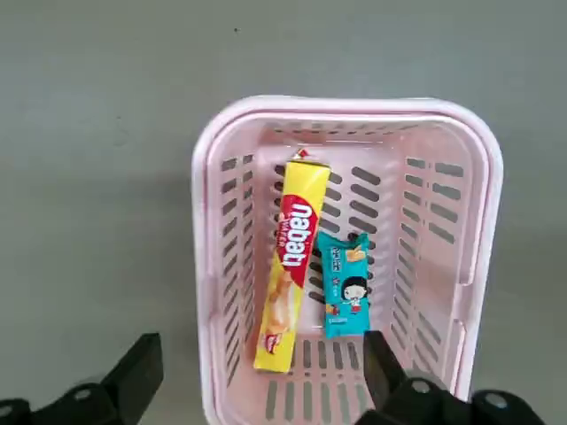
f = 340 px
Range to the small teal packet near x=346, y=284?
[1] 144.5 cm [2] 72.1 cm [3] 36.0 cm [4] 289.4 cm
Answer: 3
What depth does the camera see the yellow packet near x=291, y=258 at?
[1] 131.7 cm [2] 48.5 cm [3] 29.4 cm [4] 79.9 cm
Answer: 3
Which is farther out, the pink basket near x=208, y=265 or the spot at x=44, y=143?
[1] the spot at x=44, y=143 [2] the pink basket near x=208, y=265
Answer: 1
In this picture, how far from the camera is the spot at x=174, y=166?
[1] 82.0 cm [2] 37.7 cm [3] 120.8 cm [4] 55.6 cm
Answer: 2
